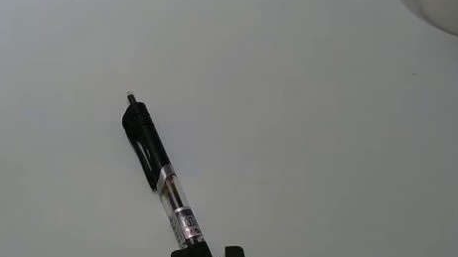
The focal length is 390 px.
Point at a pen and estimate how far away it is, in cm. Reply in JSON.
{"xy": [137, 122], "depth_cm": 20.6}
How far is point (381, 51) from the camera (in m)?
0.239
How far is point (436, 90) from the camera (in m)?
0.224
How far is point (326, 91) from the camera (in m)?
0.225
